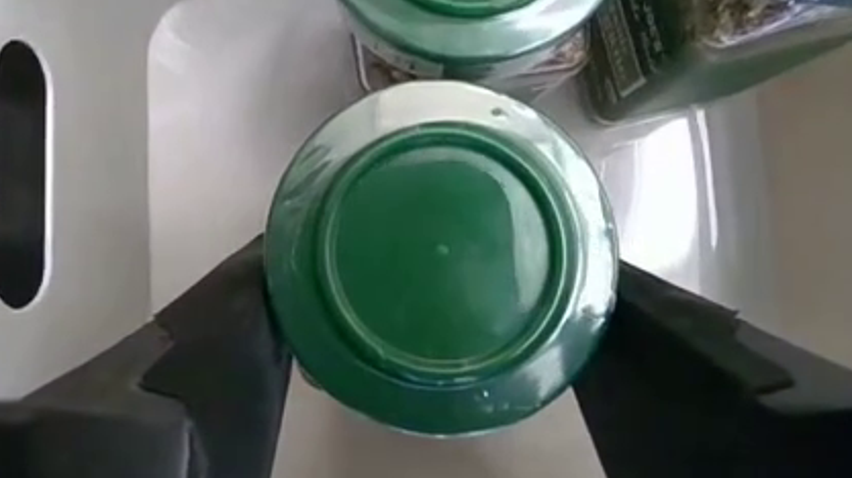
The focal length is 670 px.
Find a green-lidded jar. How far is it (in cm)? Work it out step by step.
Location: (444, 256)
Edges: (277, 192), (605, 323)
Apparent size = sqrt((605 - 277)**2 + (323 - 192)**2) = 353 px
True size ~ 4.4 cm
Distance = focal length * true size / apparent size = 670 * 4.4 / 353 = 8.4 cm
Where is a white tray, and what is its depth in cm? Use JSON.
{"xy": [78, 23], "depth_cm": 16.7}
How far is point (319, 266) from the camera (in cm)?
8.2
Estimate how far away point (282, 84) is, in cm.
20.4
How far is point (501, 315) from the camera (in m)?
0.080
